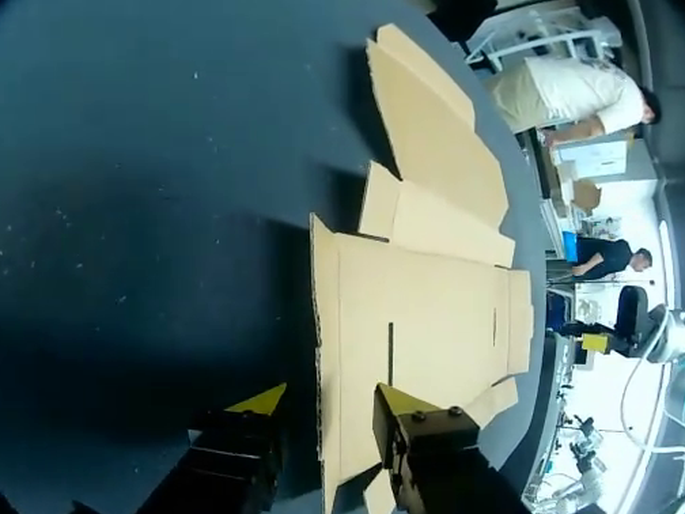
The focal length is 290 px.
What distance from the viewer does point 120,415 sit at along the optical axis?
0.211ft

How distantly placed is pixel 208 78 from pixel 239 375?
0.131m

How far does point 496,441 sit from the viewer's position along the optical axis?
0.308 m

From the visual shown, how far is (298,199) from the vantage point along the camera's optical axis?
0.420 ft

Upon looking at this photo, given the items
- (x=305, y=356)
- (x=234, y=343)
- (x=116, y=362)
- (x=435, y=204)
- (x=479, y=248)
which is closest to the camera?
(x=116, y=362)

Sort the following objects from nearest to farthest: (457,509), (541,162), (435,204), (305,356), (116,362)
(457,509) < (116,362) < (305,356) < (435,204) < (541,162)

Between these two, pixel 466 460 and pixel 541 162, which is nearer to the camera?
pixel 466 460

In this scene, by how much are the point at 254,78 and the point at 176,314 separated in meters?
0.115

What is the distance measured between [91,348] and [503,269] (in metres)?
0.372

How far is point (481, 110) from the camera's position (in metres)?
0.372

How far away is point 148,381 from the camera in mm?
75

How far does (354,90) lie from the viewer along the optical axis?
0.166 metres

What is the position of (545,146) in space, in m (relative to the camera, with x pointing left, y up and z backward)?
(-1.058, 0.612, -1.138)

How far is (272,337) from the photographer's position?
111 mm

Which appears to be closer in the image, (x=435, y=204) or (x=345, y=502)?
(x=345, y=502)

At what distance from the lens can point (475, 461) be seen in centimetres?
5.8

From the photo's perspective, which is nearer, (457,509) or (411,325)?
(457,509)

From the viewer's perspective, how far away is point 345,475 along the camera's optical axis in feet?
0.408

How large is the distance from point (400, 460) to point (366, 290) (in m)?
0.092

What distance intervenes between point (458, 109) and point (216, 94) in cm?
26.8

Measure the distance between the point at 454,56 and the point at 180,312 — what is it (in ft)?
1.634

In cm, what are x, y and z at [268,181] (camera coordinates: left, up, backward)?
(3.2, 3.3, -11.8)

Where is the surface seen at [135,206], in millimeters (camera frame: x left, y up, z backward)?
(72, 20, -80)
